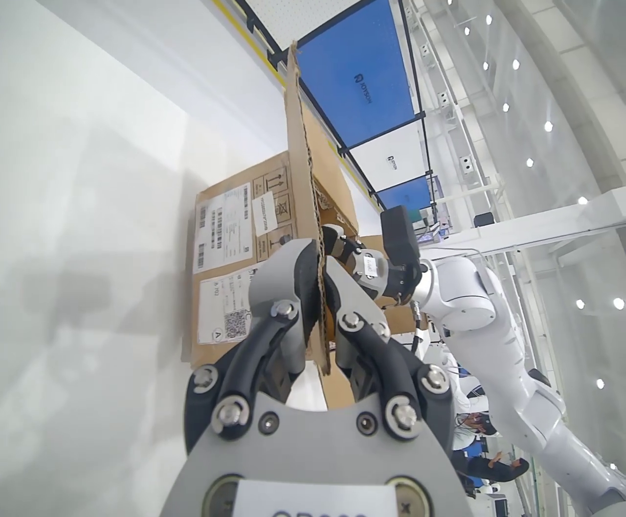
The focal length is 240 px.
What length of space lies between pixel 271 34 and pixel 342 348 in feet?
8.427

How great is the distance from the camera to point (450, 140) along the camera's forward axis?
212.52 inches

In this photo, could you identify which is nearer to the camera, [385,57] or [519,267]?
[385,57]

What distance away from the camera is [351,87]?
2.292 m

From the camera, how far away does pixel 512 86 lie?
189.57 inches

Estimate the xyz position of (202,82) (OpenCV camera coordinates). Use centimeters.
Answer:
(-63.6, -96.5, 122.6)

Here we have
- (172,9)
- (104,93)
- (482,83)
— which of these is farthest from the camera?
(482,83)

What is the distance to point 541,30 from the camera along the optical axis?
366.9 centimetres

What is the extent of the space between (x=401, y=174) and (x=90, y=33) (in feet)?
12.135

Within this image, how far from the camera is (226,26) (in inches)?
58.20

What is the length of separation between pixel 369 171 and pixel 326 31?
77.65 inches

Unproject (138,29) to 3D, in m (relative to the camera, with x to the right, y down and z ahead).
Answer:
(-0.797, -1.016, 0.930)

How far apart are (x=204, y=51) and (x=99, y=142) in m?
1.525

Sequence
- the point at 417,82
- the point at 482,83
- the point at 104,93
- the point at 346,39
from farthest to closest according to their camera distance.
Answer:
the point at 482,83
the point at 417,82
the point at 346,39
the point at 104,93

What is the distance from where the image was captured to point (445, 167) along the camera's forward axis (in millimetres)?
5522

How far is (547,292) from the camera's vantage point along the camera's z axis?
5021 mm

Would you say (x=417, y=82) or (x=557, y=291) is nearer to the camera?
(x=417, y=82)

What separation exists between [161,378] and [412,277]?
34.1 centimetres

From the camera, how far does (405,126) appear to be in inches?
110.01

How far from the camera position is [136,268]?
0.885ft

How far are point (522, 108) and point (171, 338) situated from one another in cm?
738.5

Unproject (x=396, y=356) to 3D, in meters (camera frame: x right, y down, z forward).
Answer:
(0.026, 0.032, 0.077)
